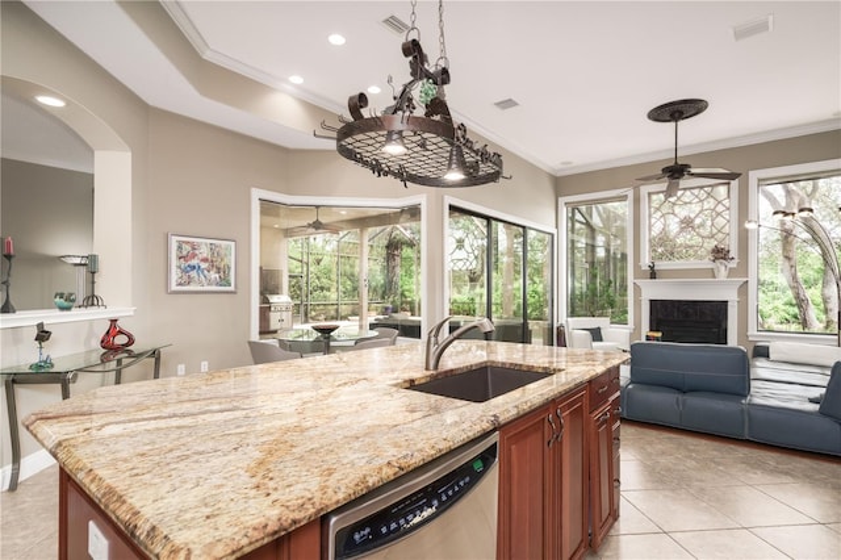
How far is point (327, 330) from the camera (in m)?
4.076
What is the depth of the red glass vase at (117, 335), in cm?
335.5
